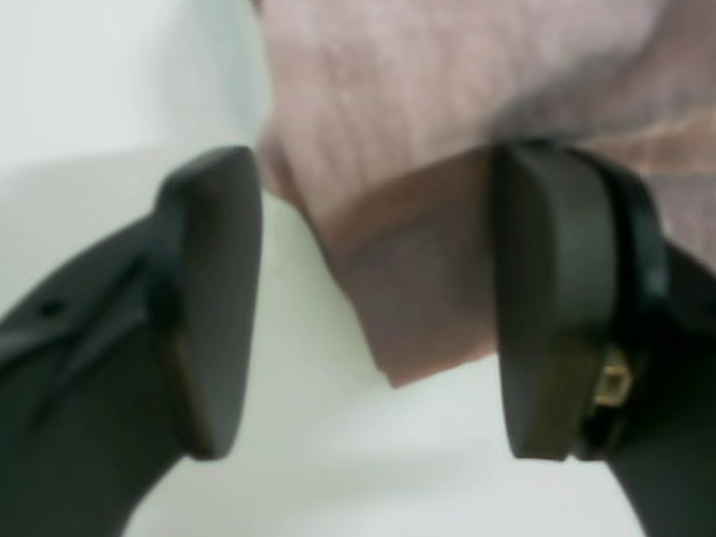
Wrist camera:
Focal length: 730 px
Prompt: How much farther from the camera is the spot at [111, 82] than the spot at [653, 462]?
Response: 29 millimetres

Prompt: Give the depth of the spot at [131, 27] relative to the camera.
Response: 108 millimetres

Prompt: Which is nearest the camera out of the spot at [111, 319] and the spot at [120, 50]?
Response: the spot at [111, 319]

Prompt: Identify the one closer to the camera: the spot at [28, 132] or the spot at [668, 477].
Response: the spot at [668, 477]

